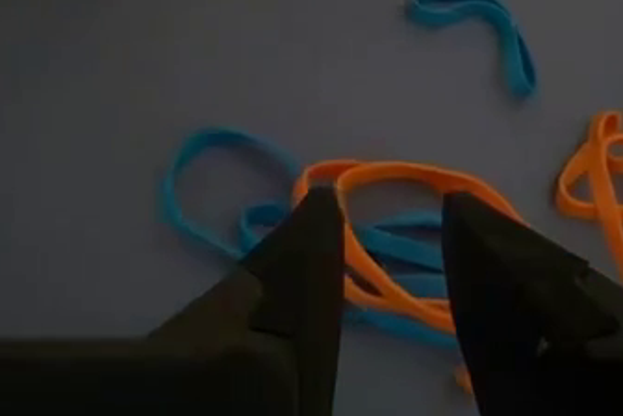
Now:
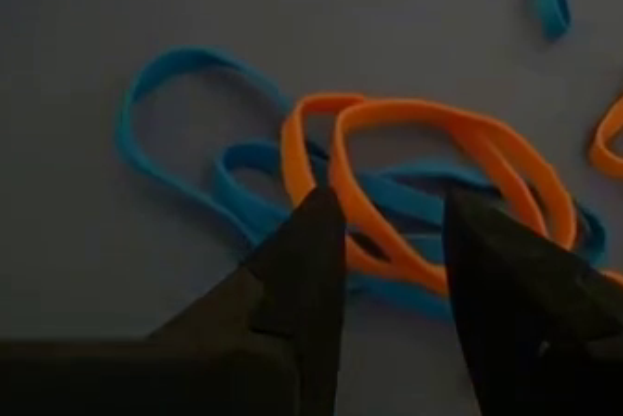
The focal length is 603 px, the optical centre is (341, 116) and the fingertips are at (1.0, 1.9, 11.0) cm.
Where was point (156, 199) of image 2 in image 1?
[194, 254]
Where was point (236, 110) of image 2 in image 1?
[255, 177]
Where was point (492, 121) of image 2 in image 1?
[467, 177]
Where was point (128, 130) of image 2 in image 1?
[170, 198]
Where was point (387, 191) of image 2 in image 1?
[378, 239]
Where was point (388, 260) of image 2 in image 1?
[380, 295]
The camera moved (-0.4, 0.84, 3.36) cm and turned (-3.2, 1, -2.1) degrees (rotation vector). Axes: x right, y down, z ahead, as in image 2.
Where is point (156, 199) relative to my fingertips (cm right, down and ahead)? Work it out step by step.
Same point in image 1: (194, 254)
Lens distortion: small
Without the rotation = (194, 254) rotated by (3.2, -1, 2.1) degrees = (180, 214)
Shift in x = 180 − 156 = 24 px
Pixels from centre = 180 − 341 = -161 px
Depth = (focal length × move right − pixels from centre × move ahead) ÷ shift = (603 × (-0.4) − (-161) × 3.36) ÷ 24 = (-241.2 − (-540.96)) ÷ 24 = 299.76 ÷ 24 = 12.5 cm
Right of the camera = (x − centre x) × depth ÷ focal length = (156 − 341) × 12.5 ÷ 603 = -3.8 cm
Down from the camera = (y − centre y) × depth ÷ focal length = (199 − 116) × 12.5 ÷ 603 = 1.7 cm
Offset = (right, down, depth) − fingertips = (-3.8, 1.7, 12.5) − (1.0, 1.9, 11.0) = (-4.8, -0.2, 1.5) cm
If I closed now, would that point be between the fingertips? maybe
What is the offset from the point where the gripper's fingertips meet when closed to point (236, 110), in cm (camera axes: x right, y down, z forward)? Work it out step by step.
Same point in image 1: (255, 177)
Lens distortion: small
Without the rotation = (255, 177) rotated by (3.2, -1, 2.1) degrees = (243, 140)
Shift in y = 140 − 110 = 30 px
Pixels from centre = 140 − 116 = 24 px
Depth = (focal length × move down − pixels from centre × move ahead) ÷ shift = (603 × 0.84 − 24 × 3.36) ÷ 30 = (506.52 − 80.64) ÷ 30 = 425.88 ÷ 30 = 14.2 cm
Right of the camera = (x − centre x) × depth ÷ focal length = (236 − 341) × 14.2 ÷ 603 = -2.5 cm
Down from the camera = (y − centre y) × depth ÷ focal length = (110 − 116) × 14.2 ÷ 603 = -0.1 cm
Offset = (right, down, depth) − fingertips = (-2.5, -0.1, 14.2) − (1.0, 1.9, 11.0) = (-3.5, -2.0, 3.2) cm
If I closed now, would that point be between the fingertips? no
